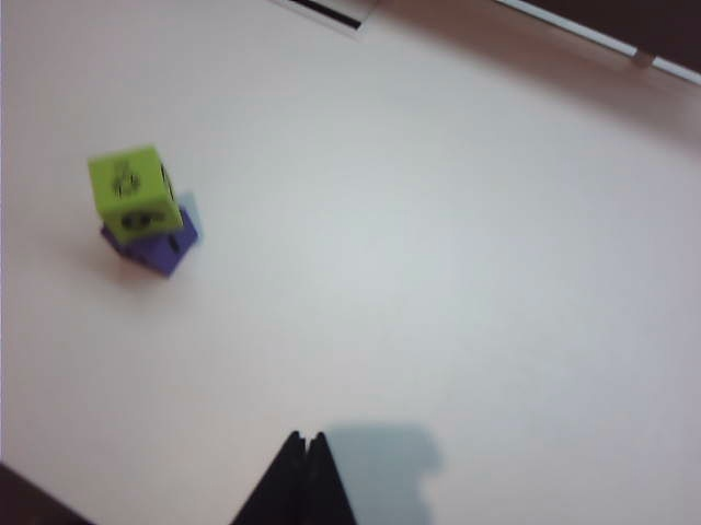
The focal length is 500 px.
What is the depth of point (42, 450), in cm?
38.4
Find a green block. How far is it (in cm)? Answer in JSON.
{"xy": [135, 201], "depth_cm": 37.1}
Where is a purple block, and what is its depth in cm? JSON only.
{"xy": [159, 252], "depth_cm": 41.5}
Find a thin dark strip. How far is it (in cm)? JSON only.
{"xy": [336, 15], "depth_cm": 61.2}
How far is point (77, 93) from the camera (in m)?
0.538
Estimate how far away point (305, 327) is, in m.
0.440
